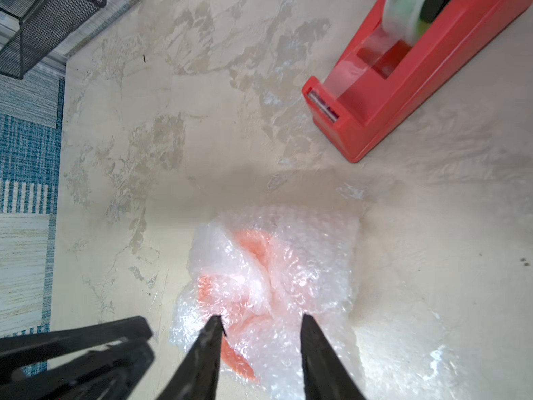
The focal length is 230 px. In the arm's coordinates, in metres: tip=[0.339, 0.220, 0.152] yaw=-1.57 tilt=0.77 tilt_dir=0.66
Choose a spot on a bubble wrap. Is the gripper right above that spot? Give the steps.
Bubble wrap: pixel (270, 262)
Where the gripper would land: (317, 291)
Offset right in the image ~ -0.038 m
Offset up in the image ~ 0.016 m
Image right, in the arm's axes = (cos(yaw), sin(yaw)) = (cos(-1.57), sin(-1.57)) = (0.001, -1.000)
Image up, in the arm's axes = (-sin(yaw), cos(yaw)) = (1.000, 0.001)
Move = offset right * image right + offset up * image up = -0.038 * (0.001, -1.000) + 0.016 * (1.000, 0.001) = (0.016, 0.038) m
New position = tip + move = (0.339, 0.220) + (0.016, 0.038) = (0.355, 0.258) m
Distance to move = sqrt(0.016**2 + 0.038**2) = 0.041 m
Lined up (within 0.02 m)? 0.041 >= 0.02, so no
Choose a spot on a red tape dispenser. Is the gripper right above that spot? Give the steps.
Red tape dispenser: pixel (408, 48)
Where the gripper would land: (317, 291)
Offset right in the image ~ 0.063 m
Offset up in the image ~ 0.152 m
Image right, in the arm's axes = (cos(yaw), sin(yaw)) = (cos(-1.57), sin(-1.57)) = (0.001, -1.000)
Image up, in the arm's axes = (-sin(yaw), cos(yaw)) = (1.000, 0.001)
Move = offset right * image right + offset up * image up = 0.063 * (0.001, -1.000) + 0.152 * (1.000, 0.001) = (0.152, -0.063) m
New position = tip + move = (0.339, 0.220) + (0.152, -0.063) = (0.491, 0.157) m
Distance to move = sqrt(0.152**2 + (-0.063)**2) = 0.165 m
Lined up (within 0.02 m)? 0.165 >= 0.02, so no
